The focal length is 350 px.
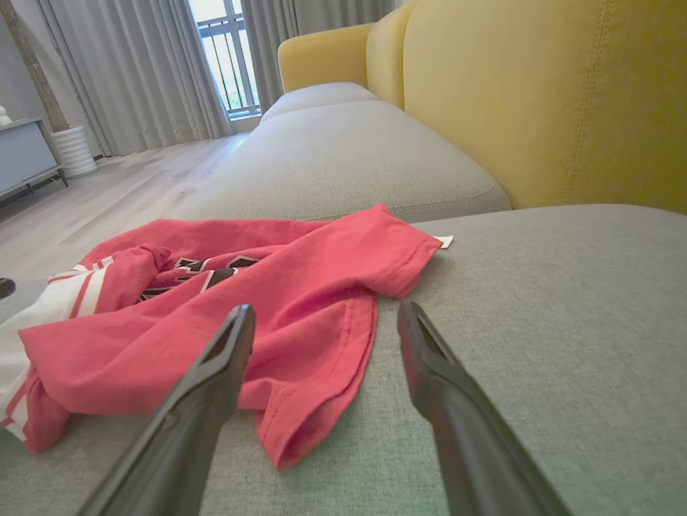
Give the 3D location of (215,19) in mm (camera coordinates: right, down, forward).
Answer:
(-1138, -2117, 3193)

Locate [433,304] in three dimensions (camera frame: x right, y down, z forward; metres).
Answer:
(0.060, 0.031, 0.237)

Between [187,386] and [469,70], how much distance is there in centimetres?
81.5

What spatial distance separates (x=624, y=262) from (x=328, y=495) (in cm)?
26.5

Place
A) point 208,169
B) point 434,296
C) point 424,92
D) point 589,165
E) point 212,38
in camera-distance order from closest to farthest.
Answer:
point 434,296 → point 589,165 → point 424,92 → point 208,169 → point 212,38

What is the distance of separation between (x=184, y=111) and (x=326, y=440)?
3860mm

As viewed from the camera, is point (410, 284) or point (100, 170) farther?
point (100, 170)

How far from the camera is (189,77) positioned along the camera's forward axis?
3.252 meters

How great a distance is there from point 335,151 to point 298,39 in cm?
219.0

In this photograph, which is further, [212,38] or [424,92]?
[212,38]

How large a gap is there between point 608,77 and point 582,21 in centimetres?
6.9

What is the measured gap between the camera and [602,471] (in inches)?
5.35

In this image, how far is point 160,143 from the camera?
3.488 meters

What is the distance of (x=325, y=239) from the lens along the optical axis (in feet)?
0.986

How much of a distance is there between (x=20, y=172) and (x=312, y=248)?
283.1 cm

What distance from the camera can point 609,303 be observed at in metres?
0.224

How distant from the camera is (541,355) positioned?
190 millimetres

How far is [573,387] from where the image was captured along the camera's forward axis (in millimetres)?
171

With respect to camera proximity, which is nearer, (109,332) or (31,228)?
(109,332)

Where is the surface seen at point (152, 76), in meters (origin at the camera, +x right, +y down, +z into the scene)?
(-1.746, -1.663, 3.219)

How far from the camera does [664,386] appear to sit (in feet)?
0.549

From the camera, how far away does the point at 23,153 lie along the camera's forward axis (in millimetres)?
2191

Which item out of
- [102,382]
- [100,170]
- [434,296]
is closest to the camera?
[102,382]
